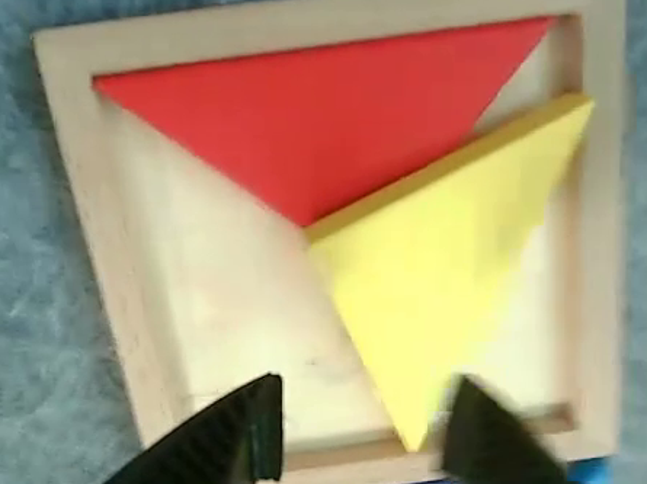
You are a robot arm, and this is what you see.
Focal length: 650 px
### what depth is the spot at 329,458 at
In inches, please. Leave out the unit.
6.6

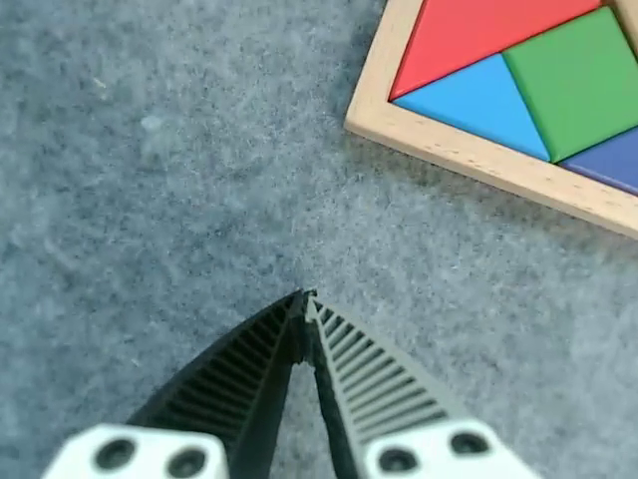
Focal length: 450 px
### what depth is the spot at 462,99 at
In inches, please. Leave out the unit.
5.0

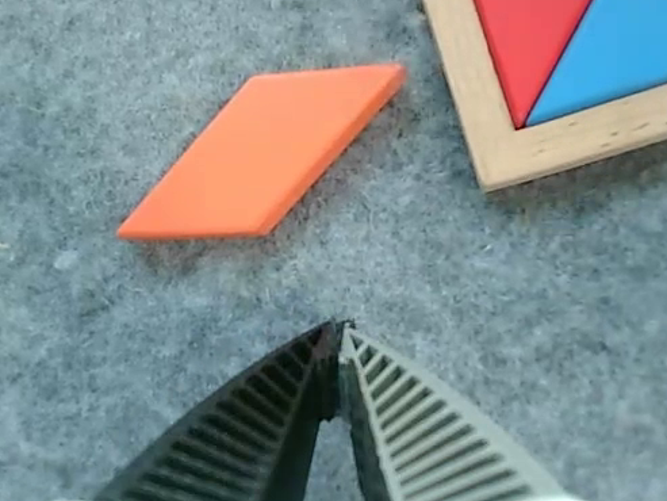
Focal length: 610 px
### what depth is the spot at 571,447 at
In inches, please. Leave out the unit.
4.8

